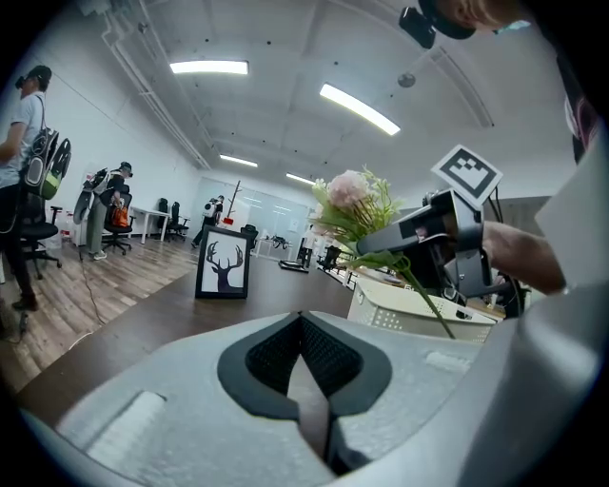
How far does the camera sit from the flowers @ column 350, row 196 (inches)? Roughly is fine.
approximately 6in
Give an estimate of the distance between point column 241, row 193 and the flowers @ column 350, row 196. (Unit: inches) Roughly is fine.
approximately 211in
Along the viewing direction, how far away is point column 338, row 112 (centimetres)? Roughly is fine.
approximately 237cm
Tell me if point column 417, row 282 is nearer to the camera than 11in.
yep
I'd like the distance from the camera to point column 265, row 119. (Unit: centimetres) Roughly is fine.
approximately 297cm
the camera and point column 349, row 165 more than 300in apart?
nope
